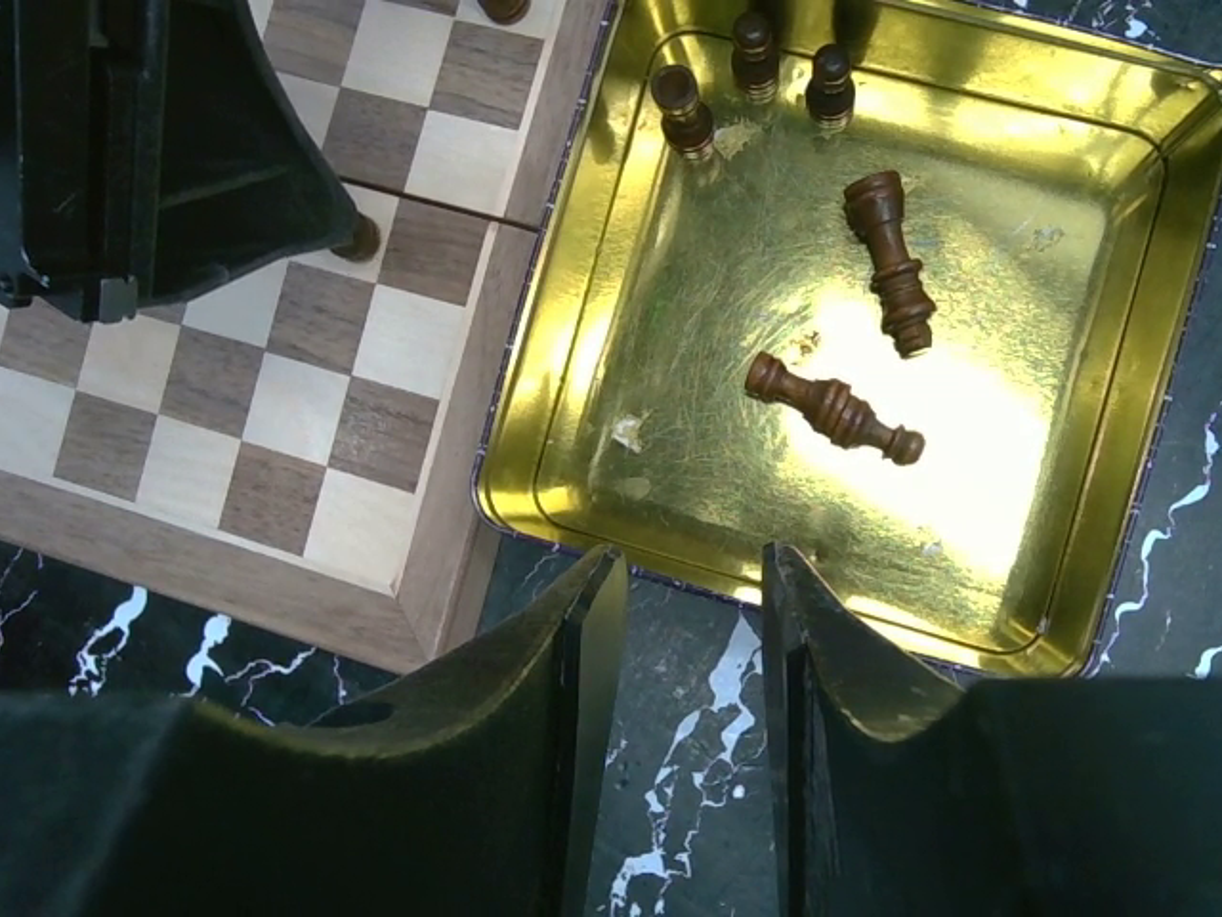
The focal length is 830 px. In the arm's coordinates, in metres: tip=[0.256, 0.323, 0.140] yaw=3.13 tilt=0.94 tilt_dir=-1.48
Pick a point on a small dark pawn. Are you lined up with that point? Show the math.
Small dark pawn: at (686, 115)
Going straight down, the gripper lands at: (751, 544)
Offset right in the image: about -0.015 m
Offset up in the image: about 0.128 m
Image right, in the arm's axes = (cos(yaw), sin(yaw)) = (cos(3.13), sin(3.13)) = (-1.000, 0.012)
Image up, in the arm's axes = (-sin(yaw), cos(yaw)) = (-0.012, -1.000)
Move = offset right * image right + offset up * image up = -0.015 * (-1.000, 0.012) + 0.128 * (-0.012, -1.000) = (0.013, -0.128) m
Goal = tip + move = (0.256, 0.323) + (0.013, -0.128) = (0.269, 0.195) m
Length of the move = sqrt(0.013^2 + (-0.128)^2) = 0.129 m
Lined up (within 0.02 m)? 0.129 >= 0.02, so no
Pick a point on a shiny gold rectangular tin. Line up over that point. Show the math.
Shiny gold rectangular tin: at (1053, 132)
Going straight down, the gripper lands at: (751, 544)
Offset right in the image: about 0.097 m
Offset up in the image: about 0.129 m
Image right, in the arm's axes = (cos(yaw), sin(yaw)) = (cos(3.13), sin(3.13)) = (-1.000, 0.012)
Image up, in the arm's axes = (-sin(yaw), cos(yaw)) = (-0.012, -1.000)
Move = offset right * image right + offset up * image up = 0.097 * (-1.000, 0.012) + 0.129 * (-0.012, -1.000) = (-0.099, -0.128) m
Goal = tip + move = (0.256, 0.323) + (-0.099, -0.128) = (0.157, 0.195) m
Length of the move = sqrt((-0.099)^2 + (-0.128)^2) = 0.162 m
Lined up to begin with (within 0.02 m)? 0.162 >= 0.02, so no
